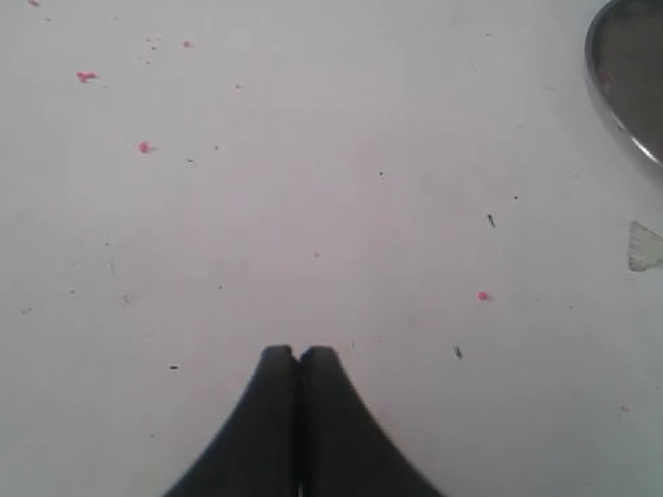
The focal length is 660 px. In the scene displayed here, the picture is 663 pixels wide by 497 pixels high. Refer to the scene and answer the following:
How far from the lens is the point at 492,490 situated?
0.747 feet

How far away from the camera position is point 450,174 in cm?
32.5

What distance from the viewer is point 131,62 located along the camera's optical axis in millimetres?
346

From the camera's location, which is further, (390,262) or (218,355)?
(390,262)

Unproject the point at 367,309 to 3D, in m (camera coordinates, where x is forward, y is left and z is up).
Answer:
(0.266, -0.014, -0.024)

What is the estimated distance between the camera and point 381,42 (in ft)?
1.288

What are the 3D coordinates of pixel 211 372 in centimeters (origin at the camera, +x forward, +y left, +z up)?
(23.8, 4.3, -4.4)

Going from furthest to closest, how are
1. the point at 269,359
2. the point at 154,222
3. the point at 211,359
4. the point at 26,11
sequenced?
the point at 26,11 → the point at 154,222 → the point at 211,359 → the point at 269,359

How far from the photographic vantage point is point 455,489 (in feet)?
0.742

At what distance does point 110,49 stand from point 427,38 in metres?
0.186

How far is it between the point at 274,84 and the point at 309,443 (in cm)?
28.7

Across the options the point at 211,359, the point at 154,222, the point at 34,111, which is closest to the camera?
the point at 211,359

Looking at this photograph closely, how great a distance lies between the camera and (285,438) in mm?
87

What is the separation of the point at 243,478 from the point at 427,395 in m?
0.178

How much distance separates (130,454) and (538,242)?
193 millimetres

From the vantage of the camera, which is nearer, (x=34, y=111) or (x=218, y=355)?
(x=218, y=355)

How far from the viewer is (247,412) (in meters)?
0.092

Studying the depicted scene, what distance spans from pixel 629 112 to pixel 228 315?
0.253 meters

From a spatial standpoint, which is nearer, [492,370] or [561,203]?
[492,370]

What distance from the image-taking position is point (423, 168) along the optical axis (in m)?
0.325

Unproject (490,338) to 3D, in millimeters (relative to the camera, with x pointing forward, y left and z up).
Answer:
(267, -62, -35)

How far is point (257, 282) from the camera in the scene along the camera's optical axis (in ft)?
0.872

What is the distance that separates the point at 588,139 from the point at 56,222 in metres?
0.267
